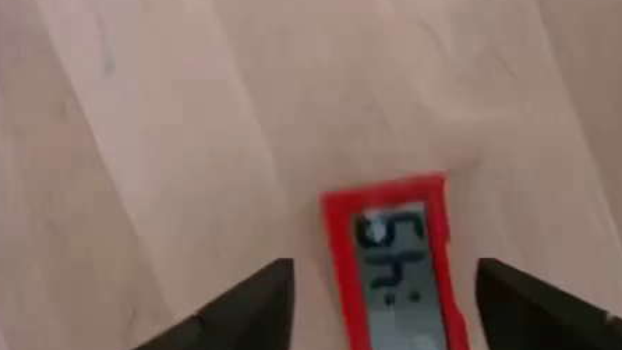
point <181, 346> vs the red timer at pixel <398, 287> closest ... point <181, 346>
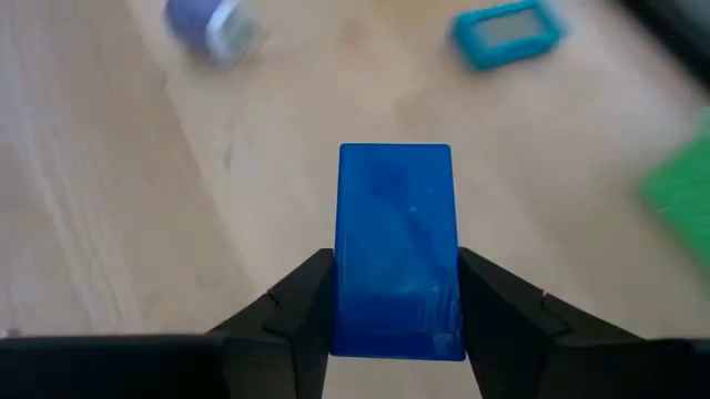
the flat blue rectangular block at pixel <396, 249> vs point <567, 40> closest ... the flat blue rectangular block at pixel <396, 249>
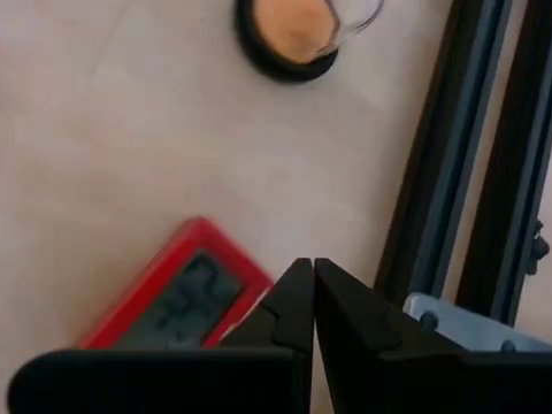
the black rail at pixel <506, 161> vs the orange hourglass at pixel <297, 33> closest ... the orange hourglass
